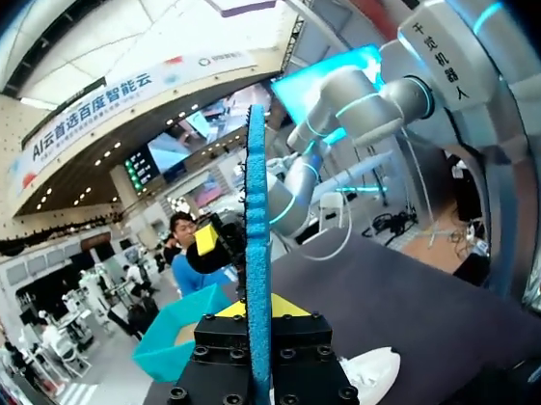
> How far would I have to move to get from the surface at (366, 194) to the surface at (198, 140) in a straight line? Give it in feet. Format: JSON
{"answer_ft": 17}
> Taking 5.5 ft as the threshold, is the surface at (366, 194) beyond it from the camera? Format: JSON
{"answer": true}
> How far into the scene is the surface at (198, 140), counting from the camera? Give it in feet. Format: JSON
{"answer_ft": 21}
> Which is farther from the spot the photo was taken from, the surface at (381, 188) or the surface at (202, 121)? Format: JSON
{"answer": "surface at (202, 121)"}
